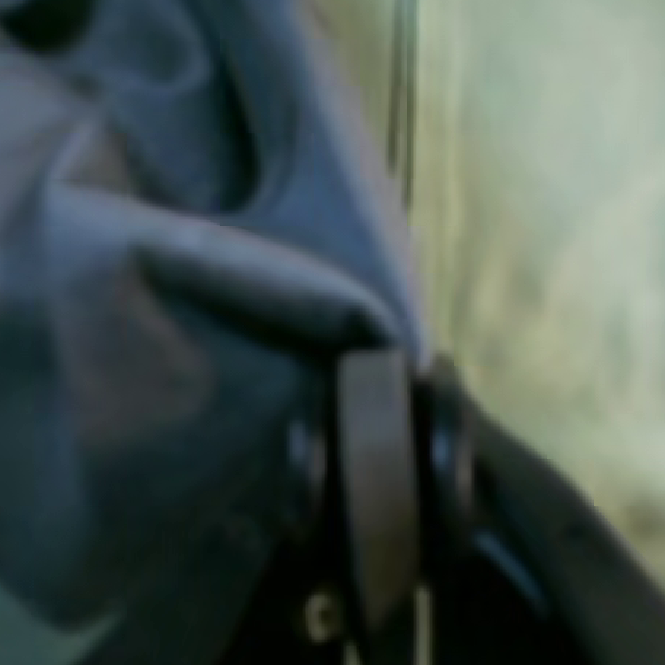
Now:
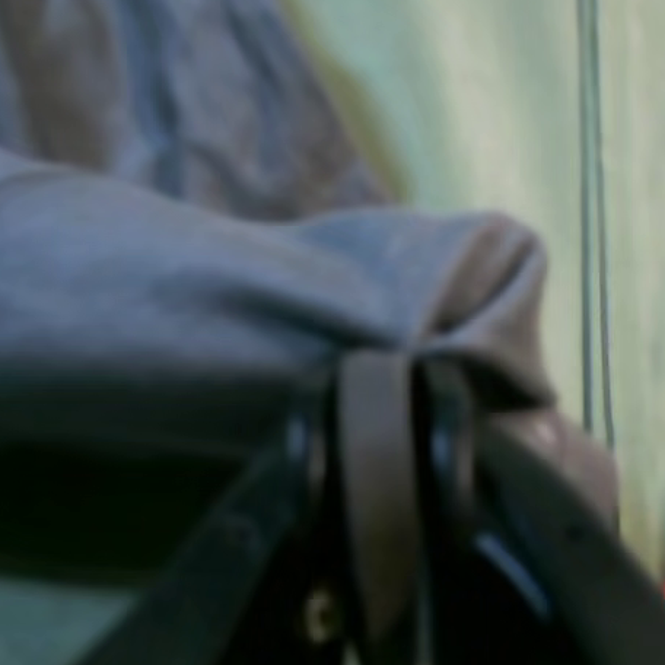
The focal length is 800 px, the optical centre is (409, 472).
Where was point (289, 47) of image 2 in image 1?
out of view
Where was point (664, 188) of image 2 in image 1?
[477, 125]
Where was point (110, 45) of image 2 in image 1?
out of view
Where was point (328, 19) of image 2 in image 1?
out of view
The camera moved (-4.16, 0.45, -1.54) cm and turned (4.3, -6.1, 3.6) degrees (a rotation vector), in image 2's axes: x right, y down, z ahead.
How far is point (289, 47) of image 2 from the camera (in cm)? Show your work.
In image 1: out of view, so can't triangulate
Depth by eye ≈ 22.3 cm
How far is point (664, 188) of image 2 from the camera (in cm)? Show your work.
In image 1: (477, 125)
Lens distortion: small
Corrected for the turn = (477, 125) rotated by (-4.3, 6.1, -3.6) degrees = (541, 184)
Shift in x = 541 - 664 = -123 px
Pixels from centre = 541 - 409 = 132 px
Depth = (focal length · move right - pixels from centre · move ahead) / shift = (800 · (-4.16) - 132 · (-1.54)) / (-123) = (-3328 - (-203.28)) / (-123) = -3124.72 / (-123) = 25.4 cm
